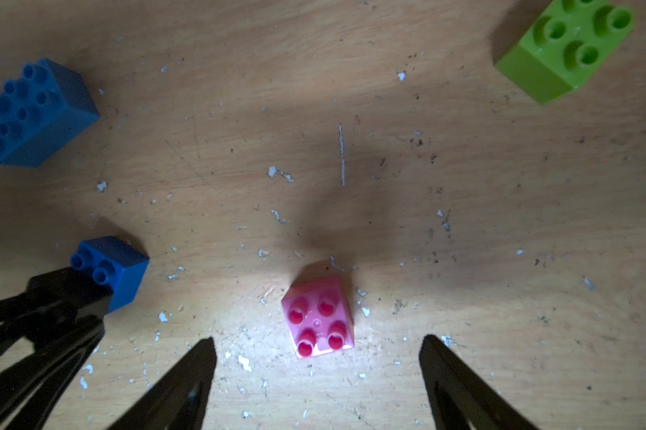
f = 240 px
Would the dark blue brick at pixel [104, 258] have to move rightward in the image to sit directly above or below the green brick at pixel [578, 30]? yes
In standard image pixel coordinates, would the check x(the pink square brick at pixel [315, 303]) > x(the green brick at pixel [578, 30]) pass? no
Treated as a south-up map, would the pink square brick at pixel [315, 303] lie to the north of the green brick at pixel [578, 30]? yes
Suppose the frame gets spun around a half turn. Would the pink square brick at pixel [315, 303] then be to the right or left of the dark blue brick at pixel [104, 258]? left
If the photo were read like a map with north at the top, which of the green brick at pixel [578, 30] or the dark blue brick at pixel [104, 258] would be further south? the dark blue brick
